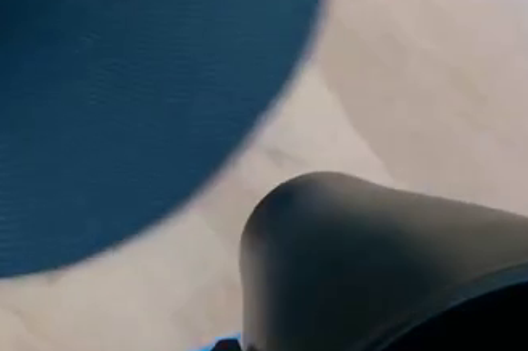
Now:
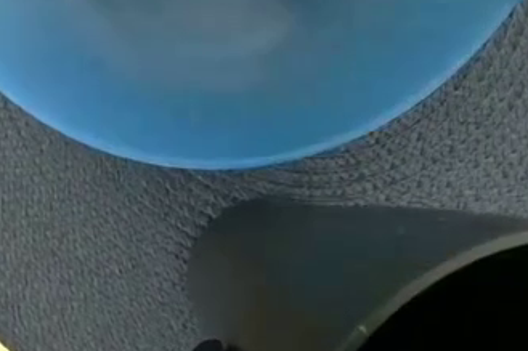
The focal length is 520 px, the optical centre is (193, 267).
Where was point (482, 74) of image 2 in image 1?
out of view
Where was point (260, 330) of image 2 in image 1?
on the gripper
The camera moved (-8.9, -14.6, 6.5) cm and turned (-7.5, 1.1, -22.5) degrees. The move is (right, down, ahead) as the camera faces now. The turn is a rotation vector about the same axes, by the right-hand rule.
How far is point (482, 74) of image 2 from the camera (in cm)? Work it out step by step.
Match in image 1: out of view, so can't triangulate
Depth ~ 18.6 cm
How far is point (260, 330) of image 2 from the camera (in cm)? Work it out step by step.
Match in image 1: it moves with the camera, so can't triangulate
Depth ~ 9.5 cm
